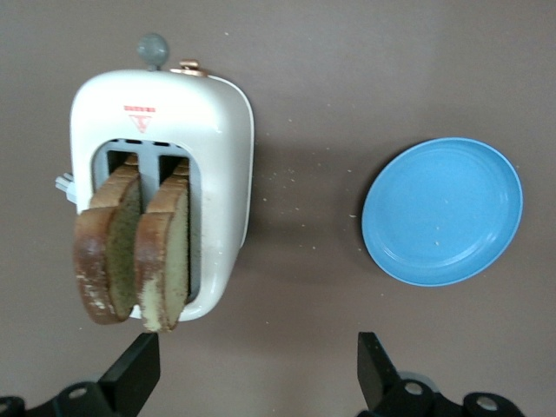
Tell me the distance from the camera to the blue plate near (443, 208). (in cm)
43.6 centimetres
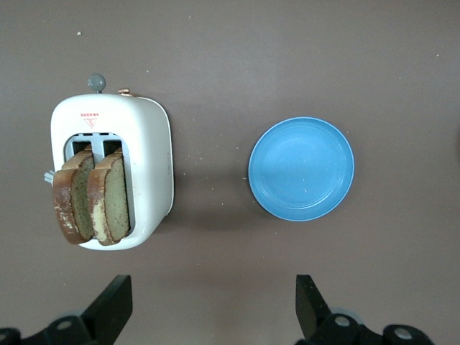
Tell me the distance from the camera to the blue plate near (300, 162). (in cm)
53.5 centimetres
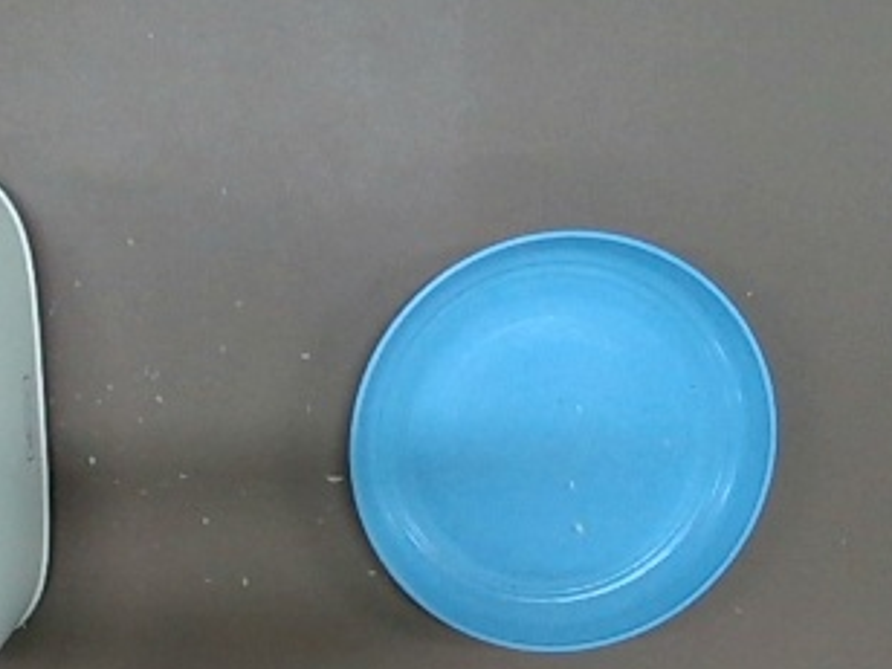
Tell me the distance from the camera to the blue plate near (569, 412). (in cm)
53.4 centimetres
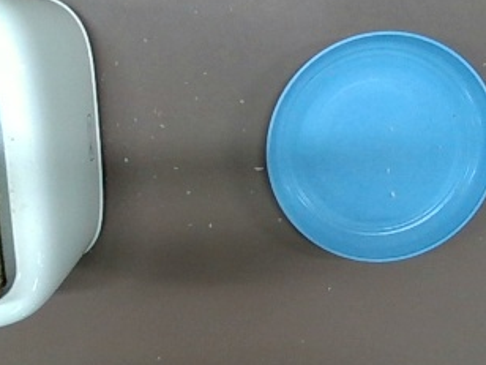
Tell me the distance from the camera to the blue plate near (385, 125). (in cm)
53.2 centimetres
